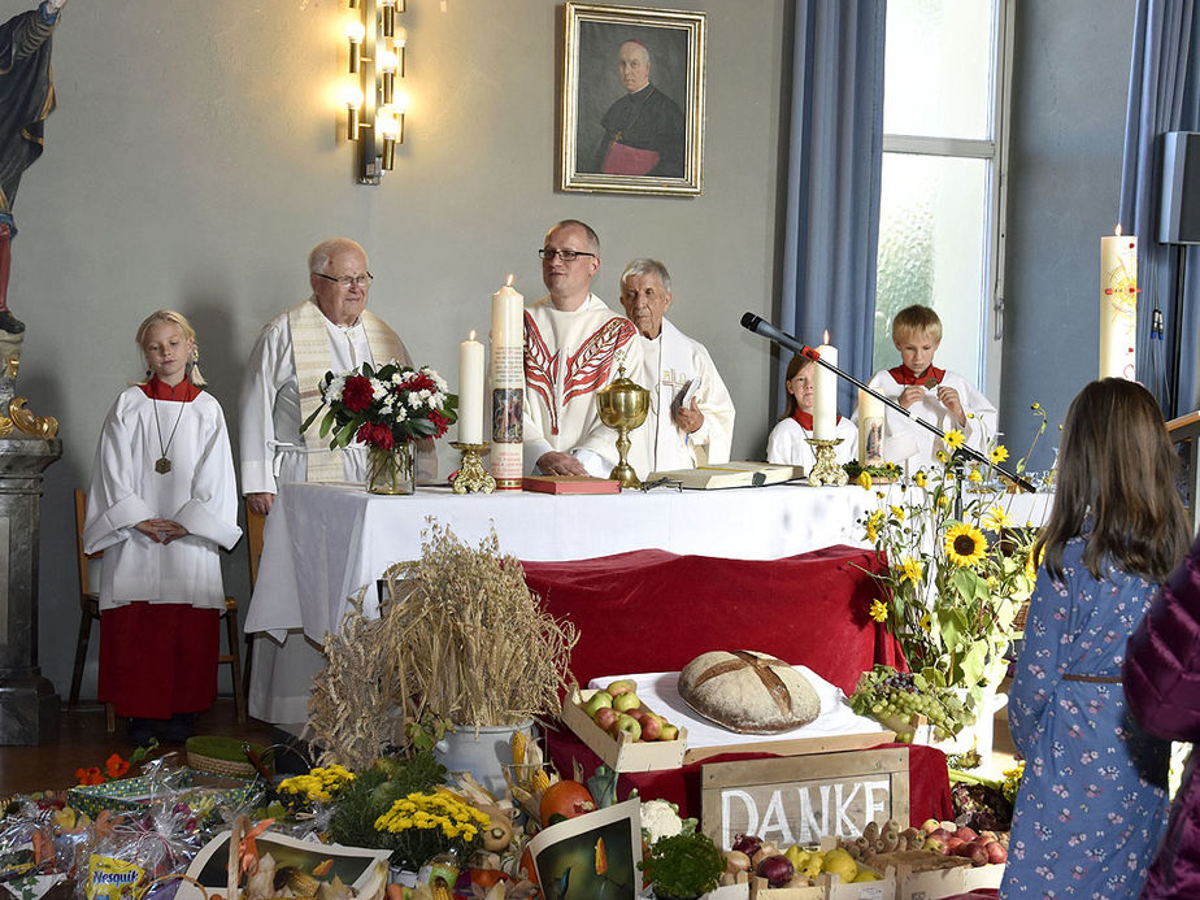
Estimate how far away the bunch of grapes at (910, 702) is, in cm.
358.4
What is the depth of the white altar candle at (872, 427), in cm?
417.6
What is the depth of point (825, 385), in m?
4.00
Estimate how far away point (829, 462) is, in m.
3.98
